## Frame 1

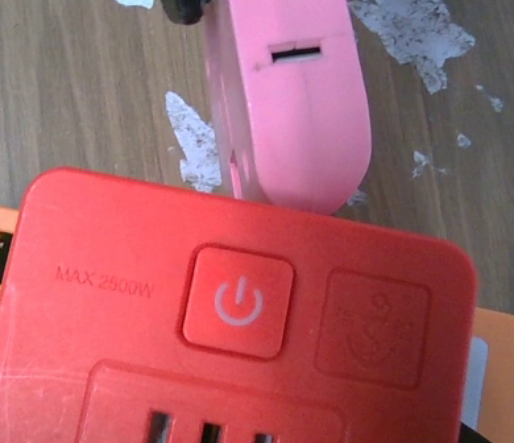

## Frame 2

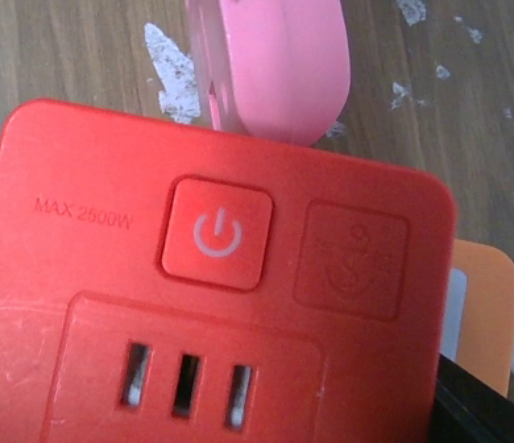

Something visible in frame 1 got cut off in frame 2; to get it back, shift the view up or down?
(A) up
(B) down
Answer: A
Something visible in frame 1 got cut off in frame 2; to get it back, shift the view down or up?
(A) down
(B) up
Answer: B
